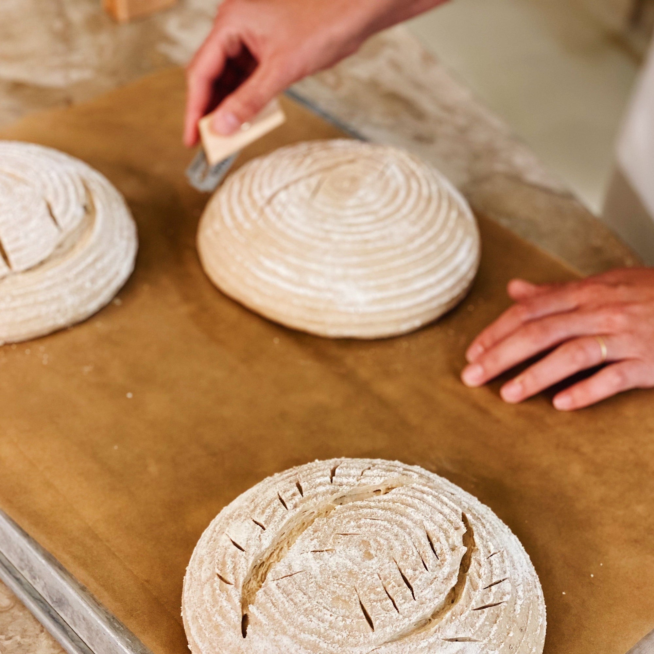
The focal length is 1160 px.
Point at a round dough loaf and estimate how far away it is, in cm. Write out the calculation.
Position in the image: (340, 240)
Edges: (199, 228), (478, 249)
Span in the image = √((478 - 199)² + (249 - 228)²) = 280 px
Physical span ≈ 18.8 cm
Depth = focal length × physical span / span in the image = 1160 × 18.8 / 280 = 77.9 cm
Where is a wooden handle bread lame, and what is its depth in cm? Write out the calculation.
Position in the image: (228, 146)
Edges: (189, 179), (279, 104)
Span in the image = √((279 - 189)² + (179 - 104)²) = 117 px
Physical span ≈ 8.0 cm
Depth = focal length × physical span / span in the image = 1160 × 8.0 / 117 = 79.3 cm
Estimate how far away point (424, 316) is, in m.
0.79
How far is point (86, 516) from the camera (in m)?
0.68
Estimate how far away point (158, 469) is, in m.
0.71
